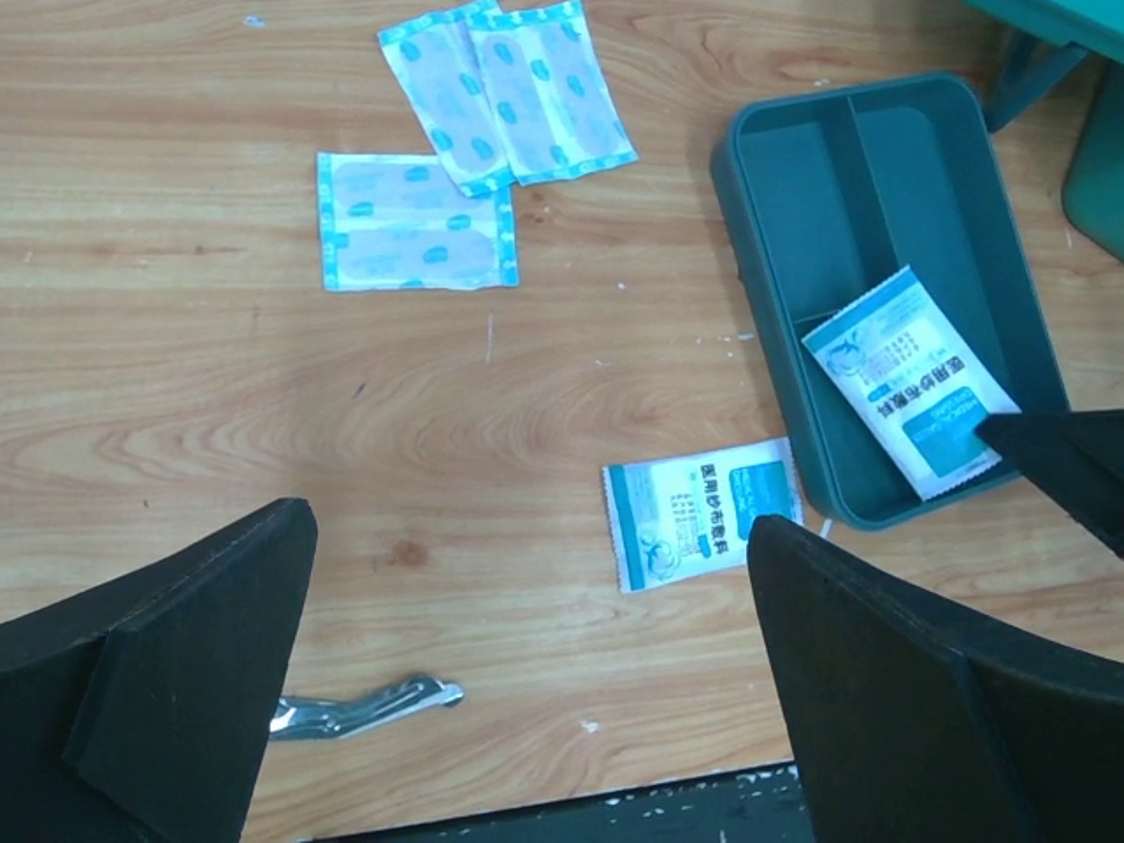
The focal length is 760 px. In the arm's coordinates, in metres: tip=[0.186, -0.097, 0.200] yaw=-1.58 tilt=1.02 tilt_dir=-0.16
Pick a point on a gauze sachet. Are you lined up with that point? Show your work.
Gauze sachet: at (903, 367)
Spot straight below the gripper: (424, 524)
Offset right in the picture ≈ 0.222 m
Offset up in the picture ≈ 0.079 m
Picture right, in the arm's axes = (cos(yaw), sin(yaw)) = (cos(-1.58), sin(-1.58)) = (-0.009, -1.000)
Picture up, in the arm's axes = (-sin(yaw), cos(yaw)) = (1.000, -0.009)
Move = offset right × picture right + offset up × picture up = 0.222 × (-0.009, -1.000) + 0.079 × (1.000, -0.009) = (0.077, -0.223) m
Goal = tip + move = (0.186, -0.097) + (0.077, -0.223) = (0.263, -0.320) m
Distance to move = √(0.077² + (-0.223)²) = 0.236 m
Lined up (within 0.02 m)? 0.236 ≥ 0.02, so no
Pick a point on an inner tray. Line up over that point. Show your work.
Inner tray: at (856, 171)
Spot straight below the gripper: (424, 524)
Offset right in the picture ≈ 0.214 m
Offset up in the picture ≈ 0.187 m
Picture right, in the arm's axes = (cos(yaw), sin(yaw)) = (cos(-1.58), sin(-1.58)) = (-0.009, -1.000)
Picture up, in the arm's axes = (-sin(yaw), cos(yaw)) = (1.000, -0.009)
Move = offset right × picture right + offset up × picture up = 0.214 × (-0.009, -1.000) + 0.187 × (1.000, -0.009) = (0.185, -0.216) m
Goal = tip + move = (0.186, -0.097) + (0.185, -0.216) = (0.371, -0.313) m
Distance to move = √(0.185² + (-0.216)²) = 0.284 m
Lined up before moving (within 0.02 m)? 0.284 ≥ 0.02, so no
